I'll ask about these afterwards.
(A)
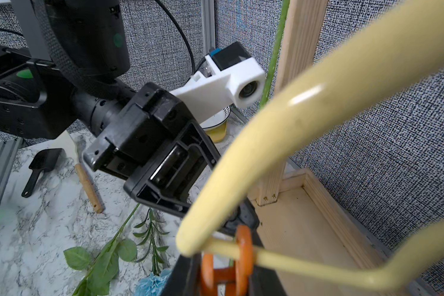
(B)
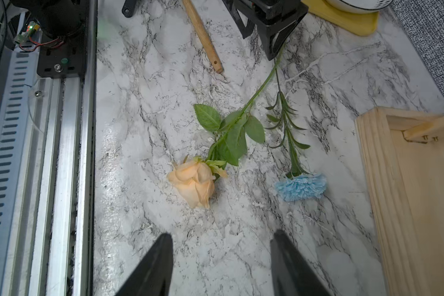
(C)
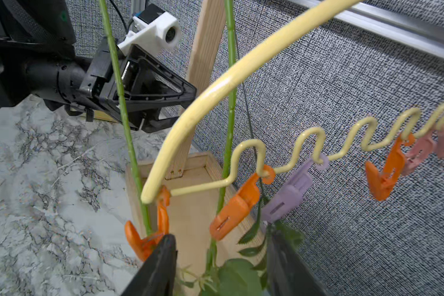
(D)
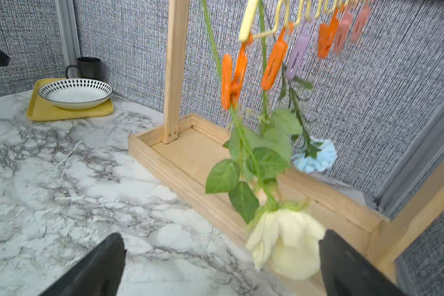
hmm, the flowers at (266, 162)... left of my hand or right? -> right
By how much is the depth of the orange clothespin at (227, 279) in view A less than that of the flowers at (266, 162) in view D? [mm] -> 163 millimetres
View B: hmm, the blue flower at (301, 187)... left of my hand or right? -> right
